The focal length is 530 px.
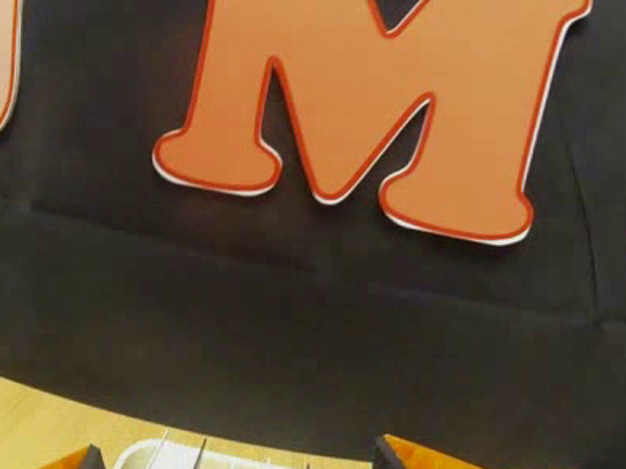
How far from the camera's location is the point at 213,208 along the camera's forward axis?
47.3cm

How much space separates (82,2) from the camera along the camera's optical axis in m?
0.395

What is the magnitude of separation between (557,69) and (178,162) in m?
0.356

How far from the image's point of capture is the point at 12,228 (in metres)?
0.509

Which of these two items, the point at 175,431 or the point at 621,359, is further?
the point at 175,431

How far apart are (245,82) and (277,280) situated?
0.713 feet

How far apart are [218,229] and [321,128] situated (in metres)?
0.148

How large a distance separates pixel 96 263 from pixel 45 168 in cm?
12.9

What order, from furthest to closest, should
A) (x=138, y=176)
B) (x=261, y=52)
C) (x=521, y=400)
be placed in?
(x=521, y=400) > (x=138, y=176) > (x=261, y=52)

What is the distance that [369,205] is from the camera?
45.7cm

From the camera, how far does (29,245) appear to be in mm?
517

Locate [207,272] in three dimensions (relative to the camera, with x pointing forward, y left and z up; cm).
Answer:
(50.6, 10.5, -4.4)

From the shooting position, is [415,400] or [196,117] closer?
[196,117]

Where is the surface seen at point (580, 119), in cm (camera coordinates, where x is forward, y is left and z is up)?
(40.5, -24.4, 11.3)

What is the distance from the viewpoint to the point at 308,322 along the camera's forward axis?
1.711ft

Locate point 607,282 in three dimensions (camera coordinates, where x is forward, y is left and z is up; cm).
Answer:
(46.9, -31.1, -5.5)

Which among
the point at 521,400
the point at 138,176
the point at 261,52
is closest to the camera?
the point at 261,52

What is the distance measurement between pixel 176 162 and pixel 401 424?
16.97 inches

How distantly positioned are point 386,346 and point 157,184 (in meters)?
0.299

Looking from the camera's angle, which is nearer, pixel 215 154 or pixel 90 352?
pixel 215 154

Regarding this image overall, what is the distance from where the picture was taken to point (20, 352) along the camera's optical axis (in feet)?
1.937

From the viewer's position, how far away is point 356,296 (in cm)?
50.1

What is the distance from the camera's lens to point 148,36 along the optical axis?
406 millimetres
